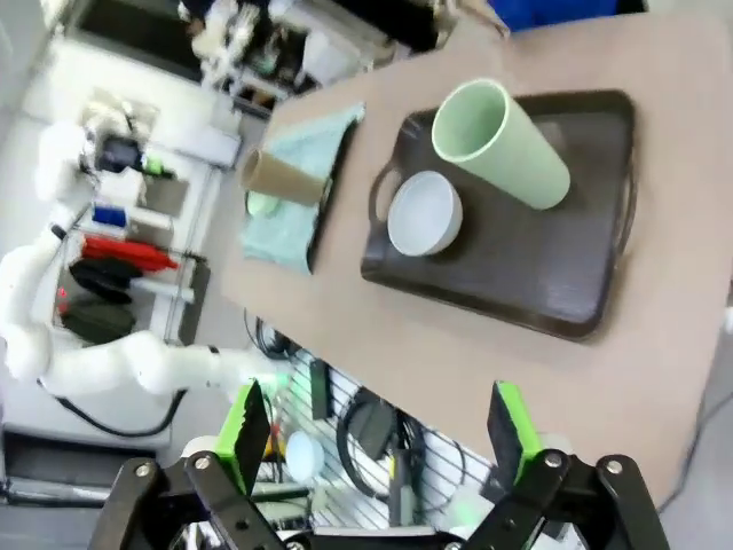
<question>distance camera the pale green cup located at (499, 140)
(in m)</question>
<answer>roughly 0.33 m</answer>
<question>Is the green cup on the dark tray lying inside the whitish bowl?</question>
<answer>No, the green cup is beside the bowl.</answer>
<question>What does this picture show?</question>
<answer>A gripper's view of a table holding a dark tray with a green cup and a whitish bowl on it, a light blue-green cloth with a brown cup nearby, and a white robot arm and clutter in the background.</answer>
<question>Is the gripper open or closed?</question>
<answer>It is open.</answer>
